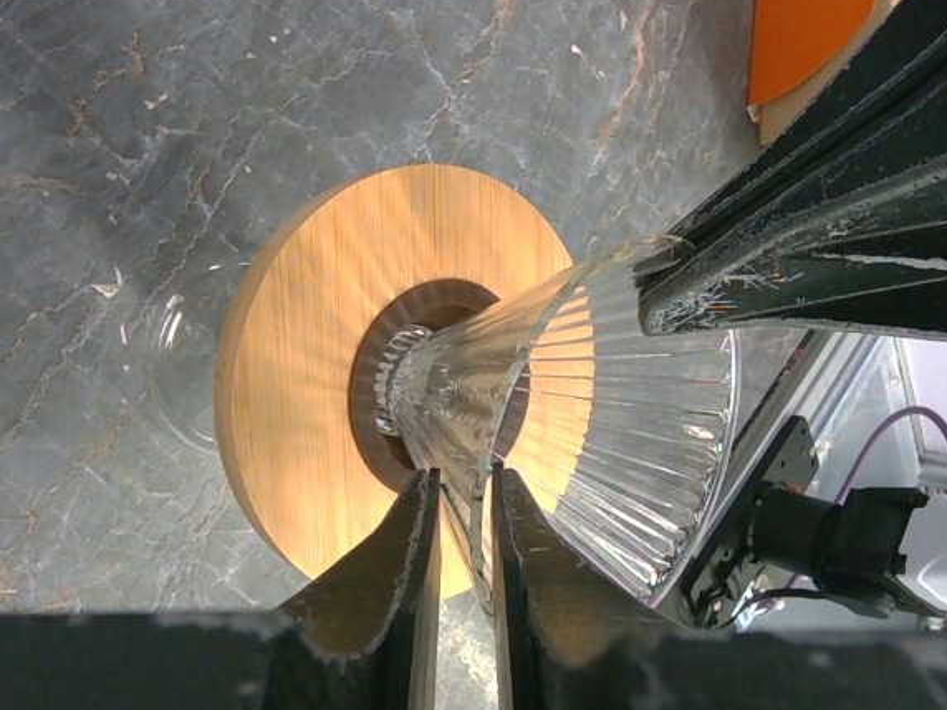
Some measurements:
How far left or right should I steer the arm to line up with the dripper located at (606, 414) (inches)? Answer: Something like 1.5 in to the right.
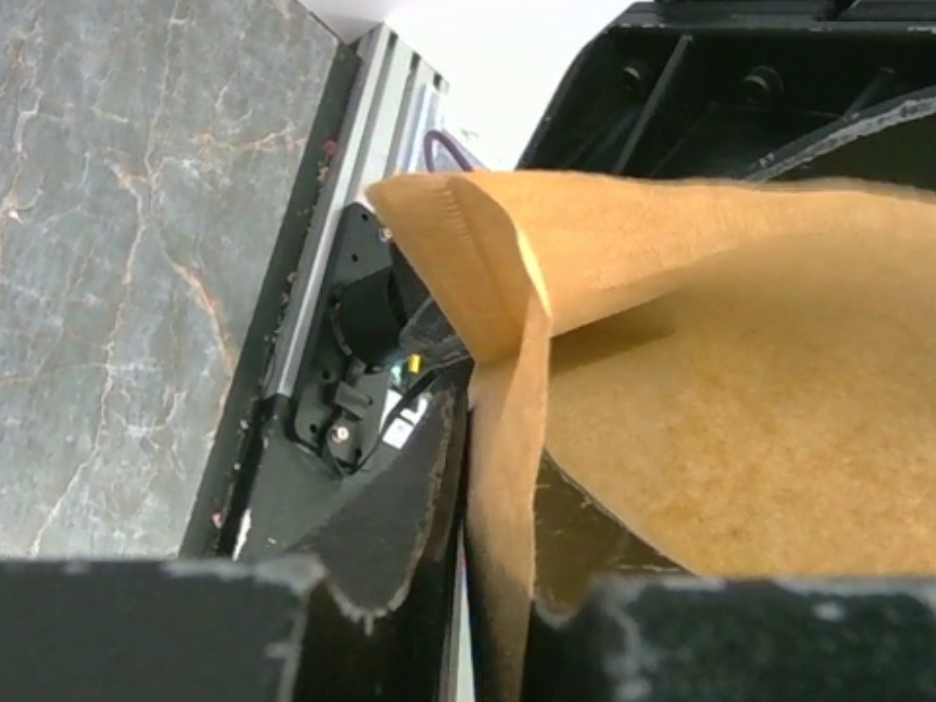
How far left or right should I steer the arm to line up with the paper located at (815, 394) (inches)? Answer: Something like 2.1 in to the right.
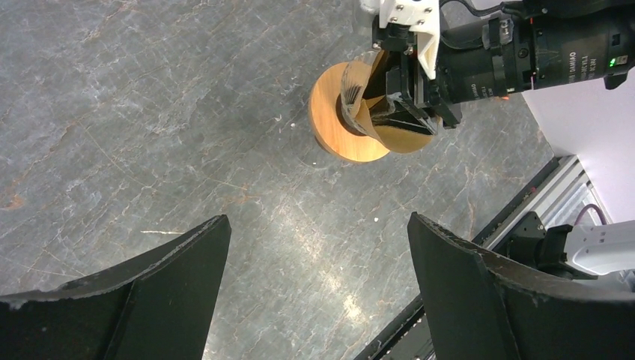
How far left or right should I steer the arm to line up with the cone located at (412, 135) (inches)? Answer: Something like 3.3 in to the right.
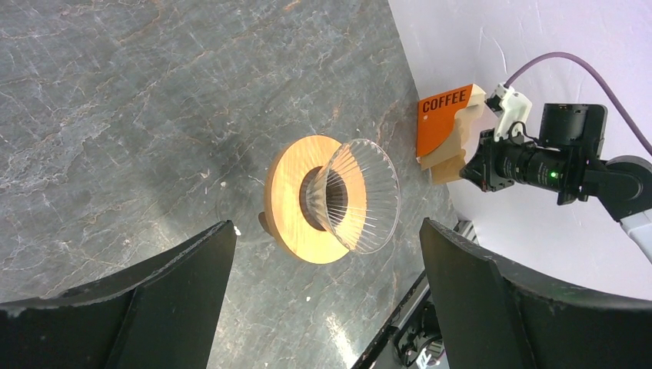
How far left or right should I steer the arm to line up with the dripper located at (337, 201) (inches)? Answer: Something like 0.3 in to the right.
